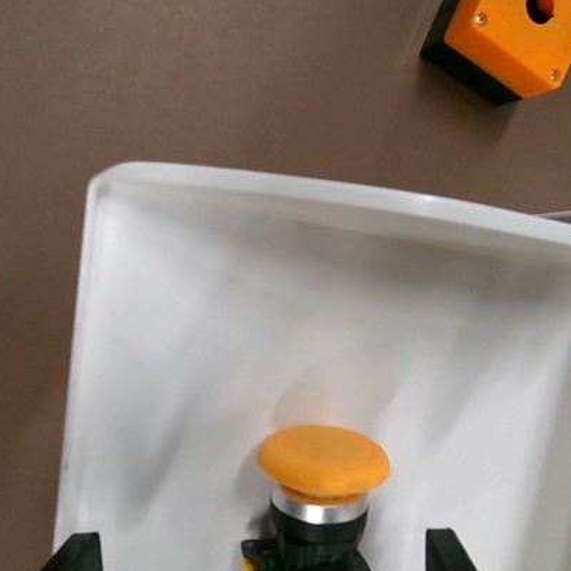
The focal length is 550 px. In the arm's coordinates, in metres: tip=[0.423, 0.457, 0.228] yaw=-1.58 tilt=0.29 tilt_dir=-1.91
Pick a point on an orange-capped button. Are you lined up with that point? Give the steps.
Orange-capped button: pixel (322, 543)
Going straight down, the gripper lands at: (242, 485)
Gap right in the picture ≈ 0.023 m
Gap up in the picture ≈ -0.015 m
Picture right, in the arm's axes = (cos(yaw), sin(yaw)) = (cos(-1.58), sin(-1.58)) = (-0.009, -1.000)
Picture up, in the arm's axes = (-sin(yaw), cos(yaw)) = (1.000, -0.009)
Move = gap right · picture right + gap up · picture up = 0.023 · (-0.009, -1.000) + (-0.015) · (1.000, -0.009) = (-0.015, -0.023) m
Target = tip + move = (0.423, 0.457) + (-0.015, -0.023) = (0.408, 0.434) m
Distance to move = √((-0.015)² + (-0.023)²) = 0.027 m
Lined up (within 0.02 m)? 0.027 ≥ 0.02, so no
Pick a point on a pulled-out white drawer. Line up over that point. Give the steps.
Pulled-out white drawer: pixel (170, 366)
Going straight down, the gripper lands at: (242, 485)
Gap right in the picture ≈ -0.022 m
Gap up in the picture ≈ 0.049 m
Picture right, in the arm's axes = (cos(yaw), sin(yaw)) = (cos(-1.58), sin(-1.58)) = (-0.009, -1.000)
Picture up, in the arm's axes = (-sin(yaw), cos(yaw)) = (1.000, -0.009)
Move = gap right · picture right + gap up · picture up = -0.022 · (-0.009, -1.000) + 0.049 · (1.000, -0.009) = (0.049, 0.022) m
Target = tip + move = (0.423, 0.457) + (0.049, 0.022) = (0.472, 0.479) m
Distance to move = √(0.049² + 0.022²) = 0.054 m
Already lined up (within 0.02 m)? 0.054 ≥ 0.02, so no
